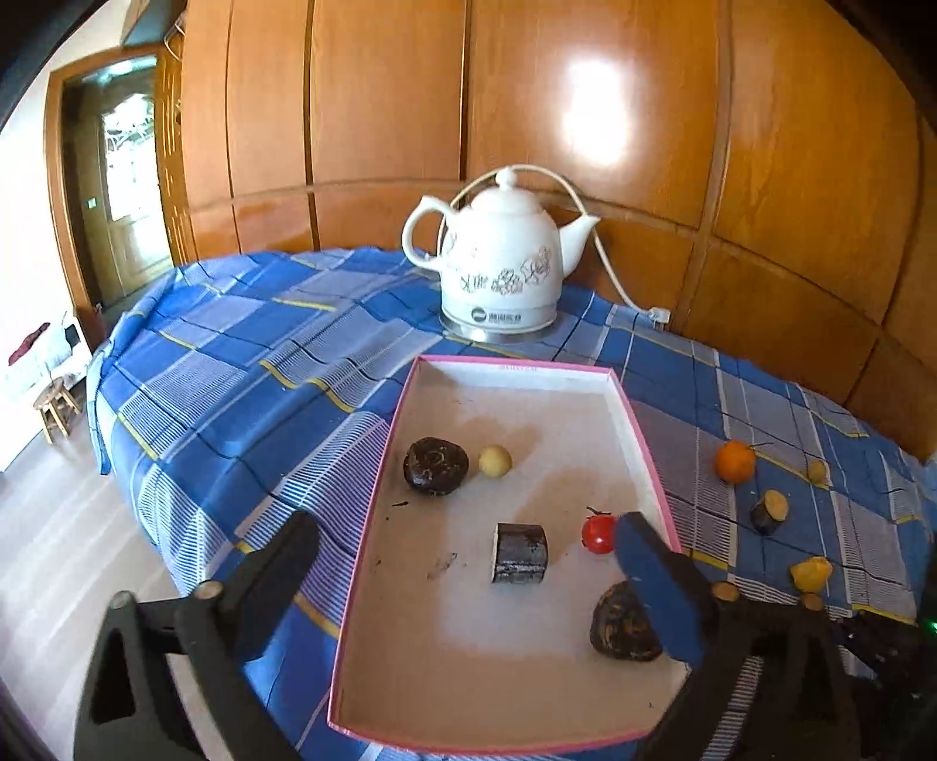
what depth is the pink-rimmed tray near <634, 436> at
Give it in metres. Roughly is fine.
That's 0.26 m.
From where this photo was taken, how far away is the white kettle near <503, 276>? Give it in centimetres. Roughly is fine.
Roughly 36 cm from the viewpoint.
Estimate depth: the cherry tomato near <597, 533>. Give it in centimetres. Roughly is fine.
About 20 cm.
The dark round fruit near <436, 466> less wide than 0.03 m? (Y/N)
N
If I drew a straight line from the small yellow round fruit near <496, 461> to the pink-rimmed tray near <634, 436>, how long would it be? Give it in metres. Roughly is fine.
It's about 0.11 m.
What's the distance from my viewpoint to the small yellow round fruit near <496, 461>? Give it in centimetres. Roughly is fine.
I'd say 25 cm.
